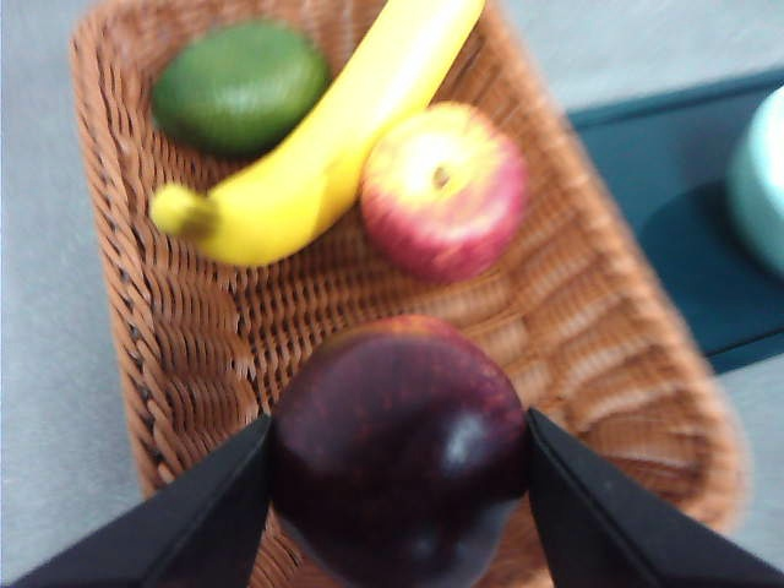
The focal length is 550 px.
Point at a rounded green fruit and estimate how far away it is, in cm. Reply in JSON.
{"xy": [239, 85], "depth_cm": 24.0}
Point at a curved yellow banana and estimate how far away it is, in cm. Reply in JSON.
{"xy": [325, 140], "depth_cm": 23.7}
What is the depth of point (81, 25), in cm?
24.6
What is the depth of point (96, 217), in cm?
20.8
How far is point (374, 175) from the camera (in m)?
0.218
